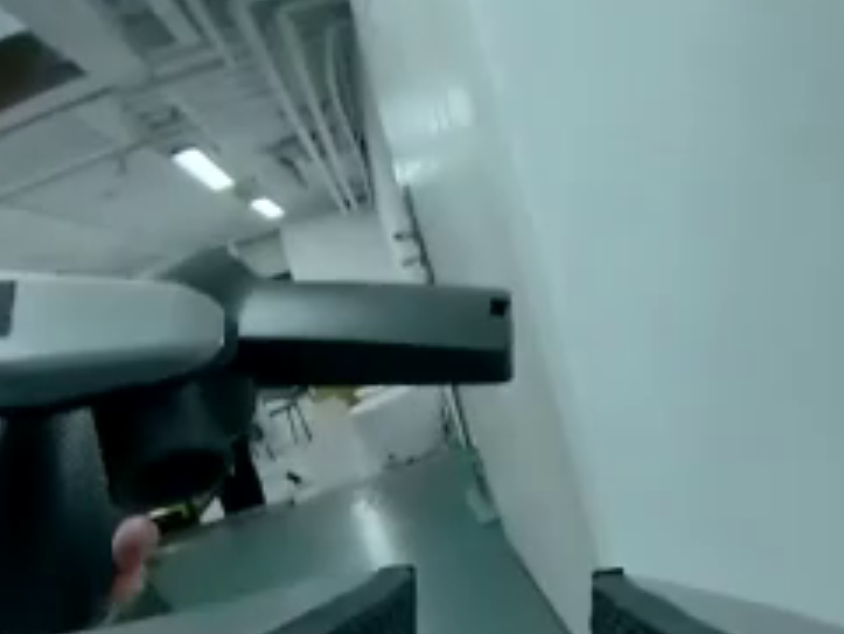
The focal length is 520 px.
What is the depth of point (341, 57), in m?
2.784
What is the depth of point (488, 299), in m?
0.192
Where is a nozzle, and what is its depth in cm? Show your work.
Pixel: (372, 324)
Edge pixels: (374, 285), (374, 383)
Apparent size = 383 - 285 = 98 px
True size ~ 3.5 cm
Distance = focal length * true size / apparent size = 520 * 3.5 / 98 = 18.6 cm
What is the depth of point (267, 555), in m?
2.072
